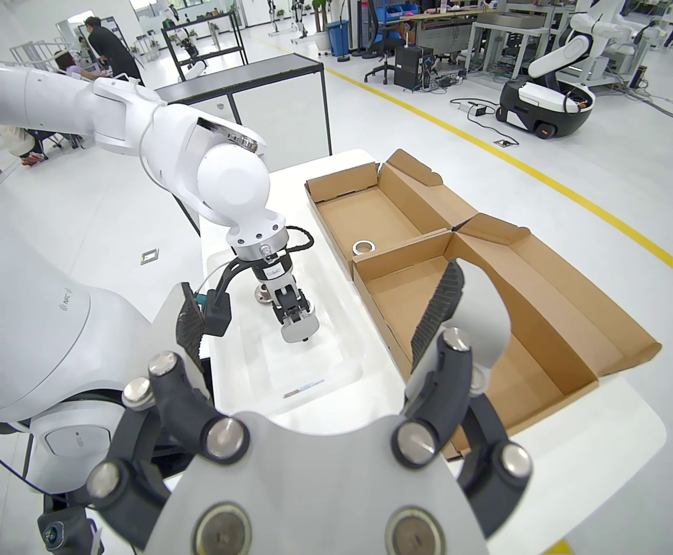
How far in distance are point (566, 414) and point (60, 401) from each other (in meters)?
0.731

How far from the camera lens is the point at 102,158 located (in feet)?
10.033

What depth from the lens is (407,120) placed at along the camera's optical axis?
8.387ft

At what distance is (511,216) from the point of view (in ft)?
5.025

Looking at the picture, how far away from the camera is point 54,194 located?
8.705 feet

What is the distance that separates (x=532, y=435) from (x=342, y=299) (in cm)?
35.2

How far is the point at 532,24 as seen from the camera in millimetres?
2465

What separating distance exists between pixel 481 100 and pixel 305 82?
2733mm

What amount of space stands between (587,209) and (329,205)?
72.51 inches

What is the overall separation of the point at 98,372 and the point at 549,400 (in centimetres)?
66.0

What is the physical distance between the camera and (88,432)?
14.53 inches

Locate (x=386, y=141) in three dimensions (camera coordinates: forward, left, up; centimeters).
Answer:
(233.9, -57.3, 116.5)

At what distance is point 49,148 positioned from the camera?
3.856 metres

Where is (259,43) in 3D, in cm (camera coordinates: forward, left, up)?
(462.3, 121.9, 420.5)

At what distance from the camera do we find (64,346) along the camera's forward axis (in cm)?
33.7

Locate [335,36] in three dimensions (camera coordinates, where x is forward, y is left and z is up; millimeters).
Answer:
(4374, -192, 4127)

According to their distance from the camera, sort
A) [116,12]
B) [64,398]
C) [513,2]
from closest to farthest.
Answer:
[64,398] → [513,2] → [116,12]

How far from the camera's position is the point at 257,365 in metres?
0.434

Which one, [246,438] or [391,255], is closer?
[246,438]

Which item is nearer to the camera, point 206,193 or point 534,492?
point 206,193

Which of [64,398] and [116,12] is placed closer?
[64,398]

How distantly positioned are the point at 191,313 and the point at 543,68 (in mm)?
3196

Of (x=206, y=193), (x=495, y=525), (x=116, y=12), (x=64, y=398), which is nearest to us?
(x=495, y=525)
